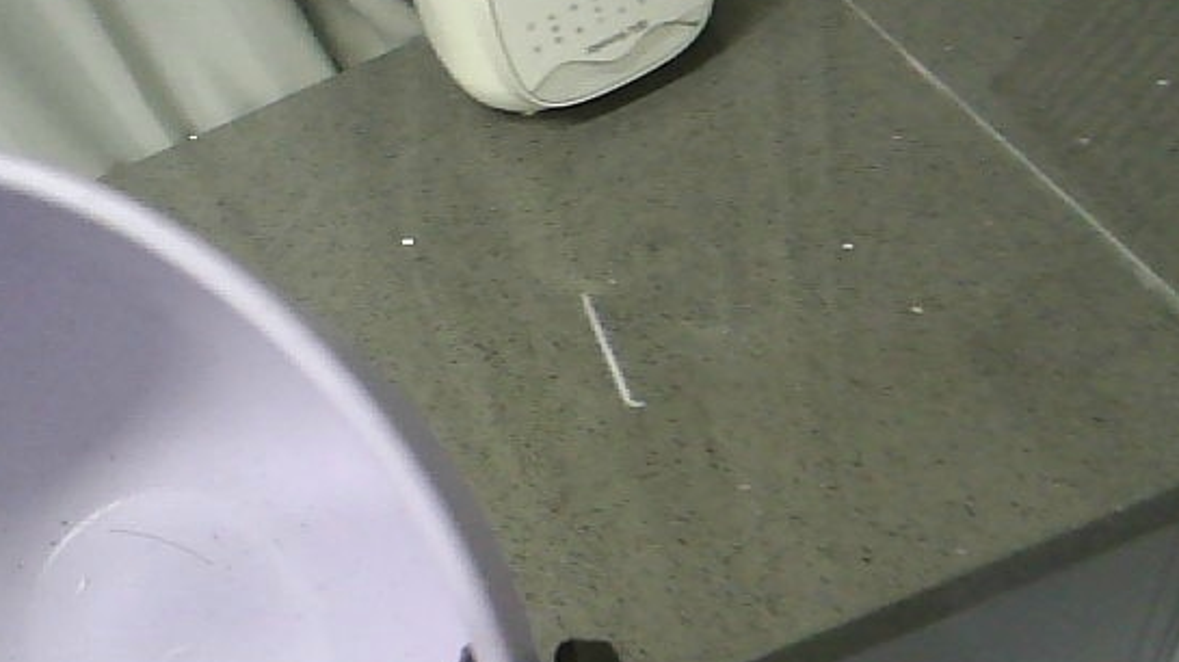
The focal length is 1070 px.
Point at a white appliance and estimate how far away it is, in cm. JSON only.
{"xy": [531, 37], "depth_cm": 70.6}
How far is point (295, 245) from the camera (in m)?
0.78
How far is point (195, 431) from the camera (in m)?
0.15
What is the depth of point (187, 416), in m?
0.15
